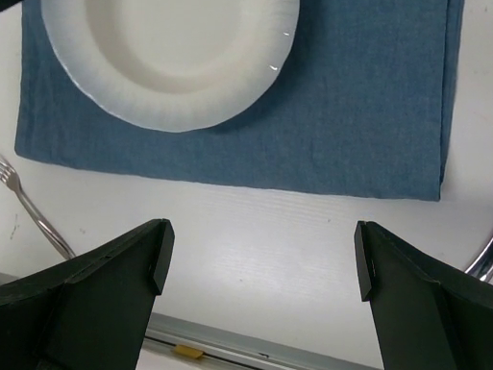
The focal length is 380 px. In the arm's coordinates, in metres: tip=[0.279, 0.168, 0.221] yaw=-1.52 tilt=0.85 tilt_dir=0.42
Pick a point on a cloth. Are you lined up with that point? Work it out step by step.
Cloth: pixel (352, 121)
Going straight down, the gripper lands at: (354, 183)
Offset right in the image: about -0.003 m
Offset up in the image: about 0.052 m
Image right, in the arm's axes = (cos(yaw), sin(yaw)) = (cos(-1.52), sin(-1.52)) = (0.051, -0.999)
Image up, in the arm's axes = (-sin(yaw), cos(yaw)) = (0.999, 0.051)
Move = offset right * image right + offset up * image up = -0.003 * (0.051, -0.999) + 0.052 * (0.999, 0.051) = (0.052, 0.006) m
Goal = tip + move = (0.279, 0.168) + (0.052, 0.006) = (0.331, 0.174) m
Distance to move = sqrt(0.052^2 + 0.006^2) = 0.052 m
Lined up (within 0.02 m)? 0.052 >= 0.02, so no
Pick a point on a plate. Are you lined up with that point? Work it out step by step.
Plate: pixel (175, 39)
Going straight down, the gripper lands at: (354, 183)
Offset right in the image: about -0.179 m
Offset up in the image: about 0.136 m
Image right, in the arm's axes = (cos(yaw), sin(yaw)) = (cos(-1.52), sin(-1.52)) = (0.051, -0.999)
Image up, in the arm's axes = (-sin(yaw), cos(yaw)) = (0.999, 0.051)
Move = offset right * image right + offset up * image up = -0.179 * (0.051, -0.999) + 0.136 * (0.999, 0.051) = (0.127, 0.186) m
Goal = tip + move = (0.279, 0.168) + (0.127, 0.186) = (0.406, 0.354) m
Distance to move = sqrt(0.127^2 + 0.186^2) = 0.225 m
Lined up (within 0.02 m)? 0.225 >= 0.02, so no
